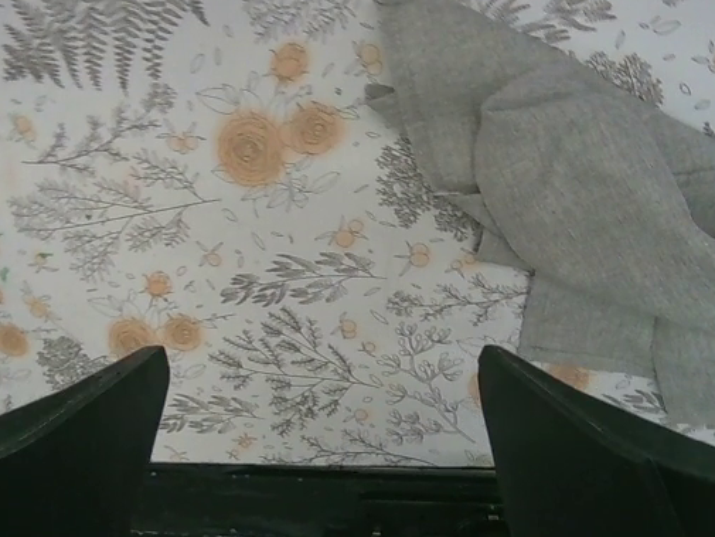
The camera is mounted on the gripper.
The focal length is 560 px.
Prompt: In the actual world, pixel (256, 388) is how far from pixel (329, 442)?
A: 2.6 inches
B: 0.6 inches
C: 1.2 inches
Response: A

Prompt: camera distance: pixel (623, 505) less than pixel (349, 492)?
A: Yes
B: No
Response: A

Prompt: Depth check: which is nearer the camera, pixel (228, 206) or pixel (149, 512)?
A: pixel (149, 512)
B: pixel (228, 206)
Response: B

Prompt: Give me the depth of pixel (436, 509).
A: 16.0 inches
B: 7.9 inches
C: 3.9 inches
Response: A

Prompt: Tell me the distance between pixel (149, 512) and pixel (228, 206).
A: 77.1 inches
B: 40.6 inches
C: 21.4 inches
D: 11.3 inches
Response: D

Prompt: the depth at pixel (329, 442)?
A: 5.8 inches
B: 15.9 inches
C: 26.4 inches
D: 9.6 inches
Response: B

